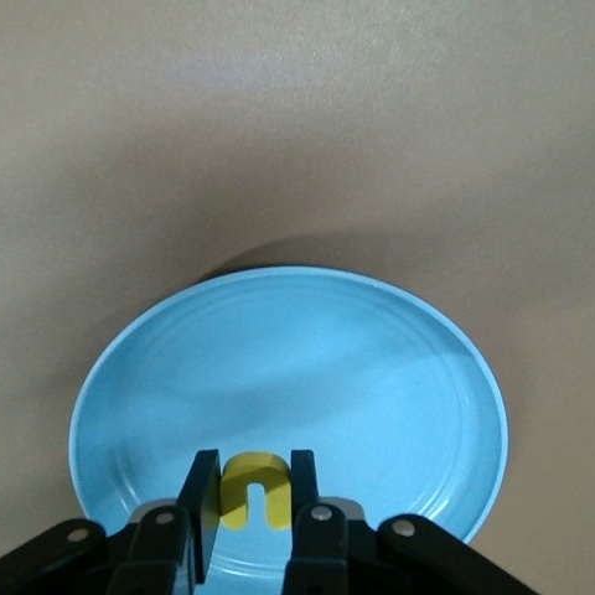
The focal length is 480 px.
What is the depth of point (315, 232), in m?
0.20
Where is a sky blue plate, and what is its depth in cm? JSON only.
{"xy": [279, 360], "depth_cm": 22.1}
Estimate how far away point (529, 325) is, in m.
0.22
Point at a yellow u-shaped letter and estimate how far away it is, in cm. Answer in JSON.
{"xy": [249, 467], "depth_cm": 14.8}
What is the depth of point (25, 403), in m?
0.23
